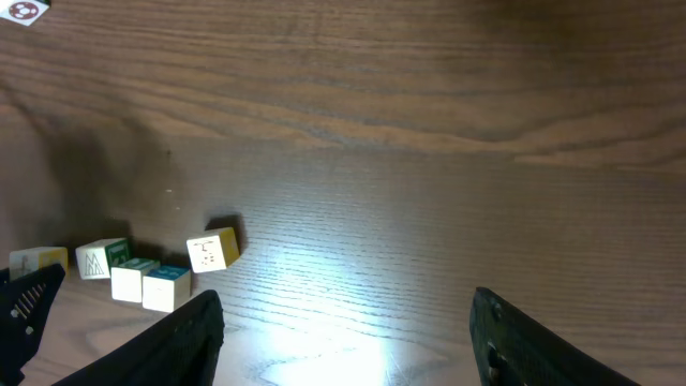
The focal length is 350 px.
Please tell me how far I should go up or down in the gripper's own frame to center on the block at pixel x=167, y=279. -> 12.6 centimeters down
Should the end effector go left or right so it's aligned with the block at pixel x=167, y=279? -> left
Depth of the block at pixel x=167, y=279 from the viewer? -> 30.6 centimeters
